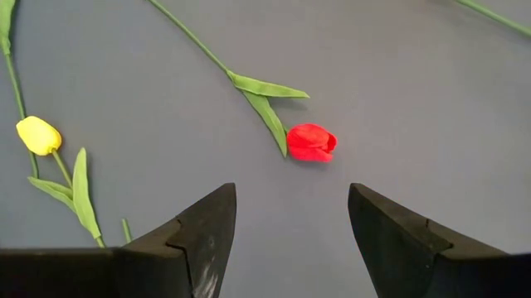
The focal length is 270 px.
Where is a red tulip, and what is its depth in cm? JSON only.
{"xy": [311, 141], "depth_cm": 24.4}
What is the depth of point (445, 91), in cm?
25.9
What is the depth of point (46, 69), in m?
0.352
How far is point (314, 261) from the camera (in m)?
0.256
